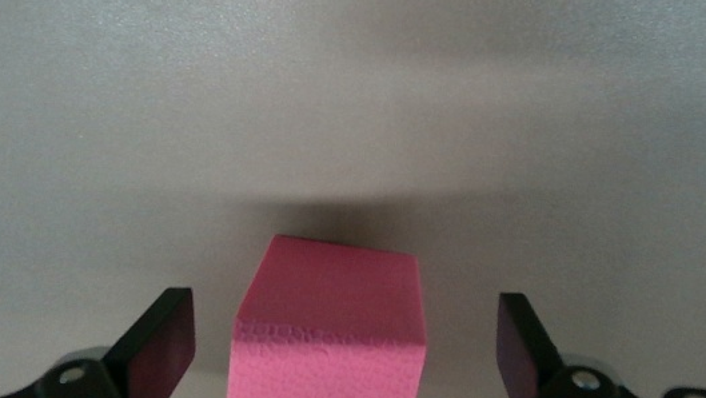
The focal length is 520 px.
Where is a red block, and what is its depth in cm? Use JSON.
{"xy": [328, 330], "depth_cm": 15.9}
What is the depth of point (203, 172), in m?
0.210
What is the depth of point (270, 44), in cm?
19.9
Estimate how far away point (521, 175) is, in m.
0.209
